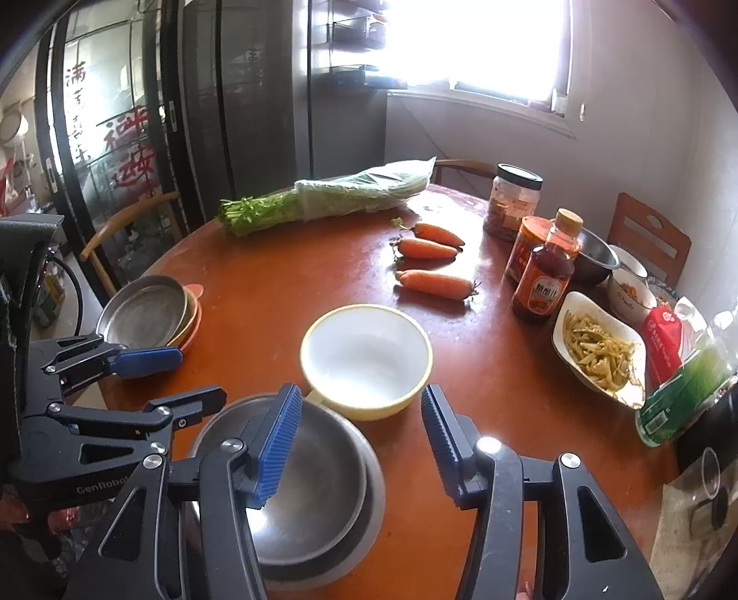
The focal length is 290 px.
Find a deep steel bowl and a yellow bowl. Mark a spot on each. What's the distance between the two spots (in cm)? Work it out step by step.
Deep steel bowl: pixel (595, 249), depth: about 42.4 cm
Yellow bowl: pixel (365, 357), depth: about 28.5 cm
Gap in the image plane: about 50.1 cm
Depth gap = 42.4 - 28.5 = 13.9 cm
Distance = sqrt(gap in the image plane^2 + depth gap^2) = sqrt(50.1^2 + 13.9^2) = 52.0 cm
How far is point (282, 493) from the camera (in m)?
0.16
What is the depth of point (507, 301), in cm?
36.6
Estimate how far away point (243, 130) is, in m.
0.93
